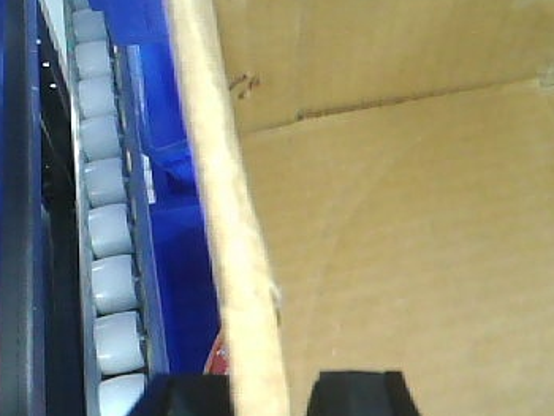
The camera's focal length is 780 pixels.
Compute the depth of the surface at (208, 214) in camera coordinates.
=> Roughly 0.117 meters.
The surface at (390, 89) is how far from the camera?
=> Depth: 0.332 meters.
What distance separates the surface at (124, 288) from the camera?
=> 0.439 meters from the camera.
